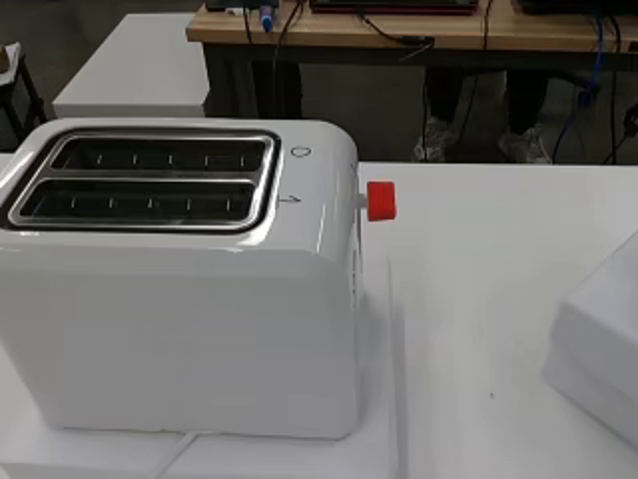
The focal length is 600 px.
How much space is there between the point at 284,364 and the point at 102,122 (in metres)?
0.215

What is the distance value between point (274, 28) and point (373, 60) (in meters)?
0.220

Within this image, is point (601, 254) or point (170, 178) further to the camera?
point (601, 254)

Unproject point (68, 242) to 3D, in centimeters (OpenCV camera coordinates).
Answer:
(-14.1, 0.2, 34.1)

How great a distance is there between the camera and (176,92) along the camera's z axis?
5.011 ft

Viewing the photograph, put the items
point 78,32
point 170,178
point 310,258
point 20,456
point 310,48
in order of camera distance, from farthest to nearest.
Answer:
point 78,32 > point 310,48 > point 20,456 > point 170,178 > point 310,258

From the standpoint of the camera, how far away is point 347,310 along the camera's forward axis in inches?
14.20

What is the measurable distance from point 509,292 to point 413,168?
0.726ft

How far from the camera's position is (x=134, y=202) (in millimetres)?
392

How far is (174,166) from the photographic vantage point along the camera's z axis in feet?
1.375

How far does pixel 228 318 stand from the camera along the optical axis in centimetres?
36.0

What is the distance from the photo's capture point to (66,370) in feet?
1.327

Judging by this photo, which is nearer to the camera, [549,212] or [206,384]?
[206,384]

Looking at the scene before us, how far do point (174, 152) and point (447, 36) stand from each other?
3.071ft

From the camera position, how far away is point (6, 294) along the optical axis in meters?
0.356

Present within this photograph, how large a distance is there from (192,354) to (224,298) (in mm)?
59

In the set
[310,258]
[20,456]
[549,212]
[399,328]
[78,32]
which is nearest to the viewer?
[310,258]

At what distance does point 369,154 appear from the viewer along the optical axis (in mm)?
2180

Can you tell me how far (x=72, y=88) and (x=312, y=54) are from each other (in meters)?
0.669

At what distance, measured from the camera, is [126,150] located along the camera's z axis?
1.391 ft

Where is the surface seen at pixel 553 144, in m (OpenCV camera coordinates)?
(0.826, -0.339, 2.176)

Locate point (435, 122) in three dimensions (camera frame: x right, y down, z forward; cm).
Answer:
(39.8, -40.9, 212.2)

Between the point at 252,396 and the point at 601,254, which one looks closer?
the point at 252,396
